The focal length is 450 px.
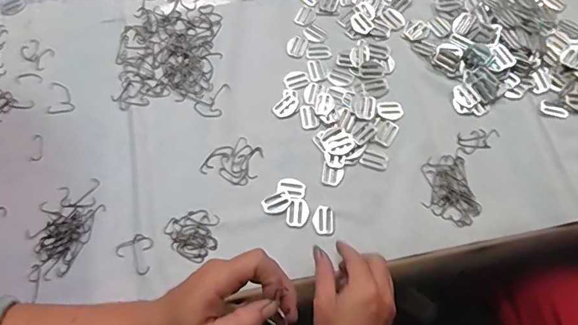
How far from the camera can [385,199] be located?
20.46 inches

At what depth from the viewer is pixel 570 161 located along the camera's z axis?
53.6 centimetres

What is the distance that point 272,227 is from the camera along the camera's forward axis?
513 millimetres

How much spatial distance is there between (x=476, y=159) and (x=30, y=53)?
1.936 feet

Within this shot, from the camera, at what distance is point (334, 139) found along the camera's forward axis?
0.543 meters

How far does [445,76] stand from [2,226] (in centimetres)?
56.5

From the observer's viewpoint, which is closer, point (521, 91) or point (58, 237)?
point (58, 237)

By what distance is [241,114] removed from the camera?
56.0 cm

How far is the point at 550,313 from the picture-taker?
56.8 cm

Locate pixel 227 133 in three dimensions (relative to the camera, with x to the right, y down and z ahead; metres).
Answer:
(-0.075, -0.035, 0.551)

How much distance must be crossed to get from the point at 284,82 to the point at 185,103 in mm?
129

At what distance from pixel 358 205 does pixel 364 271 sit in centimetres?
11.4

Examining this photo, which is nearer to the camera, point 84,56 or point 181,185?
point 181,185

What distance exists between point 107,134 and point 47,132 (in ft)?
0.252

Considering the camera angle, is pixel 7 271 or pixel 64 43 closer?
pixel 7 271

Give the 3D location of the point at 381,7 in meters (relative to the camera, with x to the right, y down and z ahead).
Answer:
(0.125, -0.210, 0.618)

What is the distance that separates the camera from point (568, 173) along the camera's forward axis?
0.529 metres

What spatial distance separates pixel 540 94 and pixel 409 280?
283 millimetres

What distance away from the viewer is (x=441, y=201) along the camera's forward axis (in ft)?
1.697

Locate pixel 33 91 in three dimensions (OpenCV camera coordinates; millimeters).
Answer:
(-334, -92, 581)

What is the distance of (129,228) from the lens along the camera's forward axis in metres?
0.510
